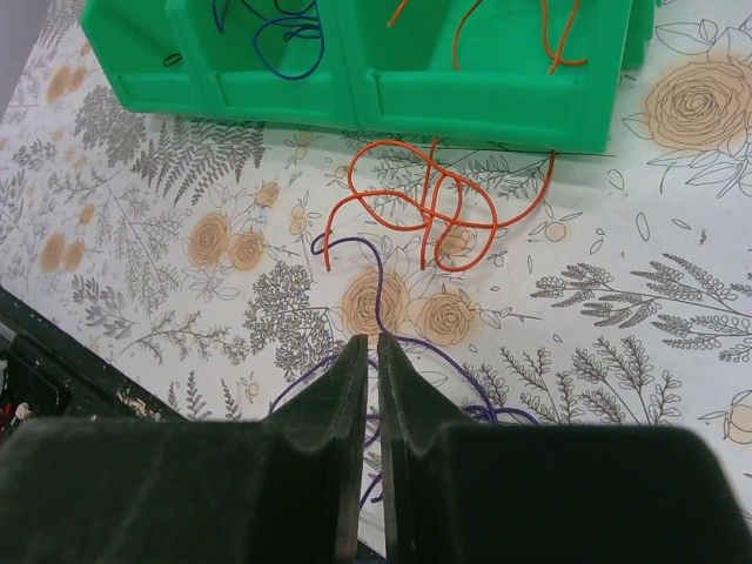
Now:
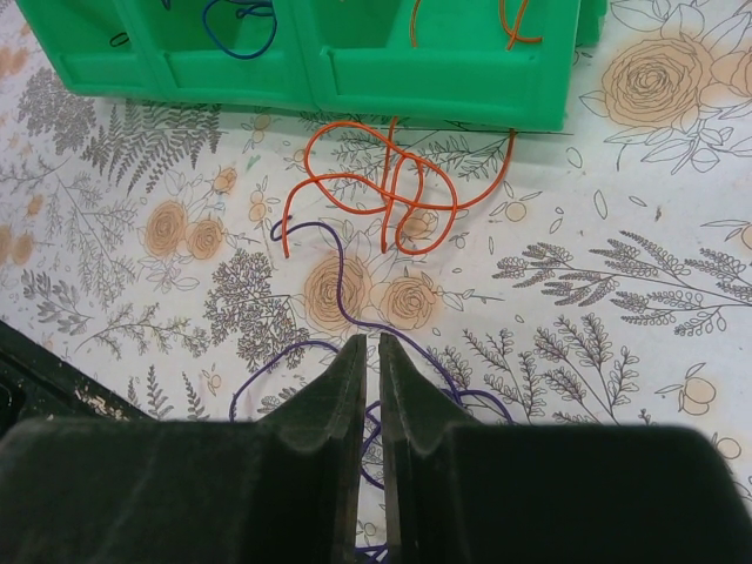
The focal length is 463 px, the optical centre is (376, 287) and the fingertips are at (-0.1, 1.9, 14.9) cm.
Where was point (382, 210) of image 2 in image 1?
[422, 227]
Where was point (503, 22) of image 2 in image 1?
[546, 46]
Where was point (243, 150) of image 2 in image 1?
[286, 166]
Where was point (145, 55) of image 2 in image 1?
[197, 75]
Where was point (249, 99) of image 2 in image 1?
[294, 117]
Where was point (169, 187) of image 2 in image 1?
[214, 200]
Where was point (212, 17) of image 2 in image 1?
[262, 39]
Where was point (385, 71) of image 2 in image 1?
[429, 93]
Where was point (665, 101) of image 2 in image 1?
[711, 124]
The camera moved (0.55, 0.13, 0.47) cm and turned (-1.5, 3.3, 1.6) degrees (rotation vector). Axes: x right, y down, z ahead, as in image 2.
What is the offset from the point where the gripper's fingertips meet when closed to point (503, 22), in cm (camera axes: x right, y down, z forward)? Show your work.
Match in image 1: (546, 46)
Lens distortion: small
Without the rotation = (546, 46) rotated by (1.5, -3.3, -1.6) degrees = (512, 31)
Disparity in x = 512 - 503 = 9 px, too small to triangulate
Estimated depth ≈ 22.2 cm
Right of the camera = (x - centre x) · depth / focal length = (503 - 376) · 22.2 / 463 = 6.1 cm
Down from the camera = (y - centre y) · depth / focal length = (22 - 287) · 22.2 / 463 = -12.7 cm
From the fingertips = (right, down, depth) - fingertips = (6.1, -12.7, 22.2) - (-0.1, 1.9, 14.9) = (6.2, -14.6, 7.3) cm
Would the fingertips close on that exact spot? no
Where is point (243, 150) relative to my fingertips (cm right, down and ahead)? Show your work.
Match in image 1: (286, 166)
Lens distortion: small
Without the rotation = (286, 166) rotated by (1.5, -3.3, -1.6) degrees = (254, 154)
Disparity in x = 254 - 243 = 11 px
Pixels from centre = 254 - 376 = -122 px
Depth = (focal length · move right - pixels from centre · move ahead) / disparity = (463 · 0.55 - (-122) · 0.47) / 11 = (254.65 - (-57.34)) / 11 = 311.99 / 11 = 28.4 cm
Right of the camera = (x - centre x) · depth / focal length = (243 - 376) · 28.4 / 463 = -8.2 cm
Down from the camera = (y - centre y) · depth / focal length = (150 - 287) · 28.4 / 463 = -8.4 cm
From the fingertips = (right, down, depth) - fingertips = (-8.2, -8.4, 28.4) - (-0.1, 1.9, 14.9) = (-8.1, -10.3, 13.5) cm
Would the fingertips close on that exact spot? no
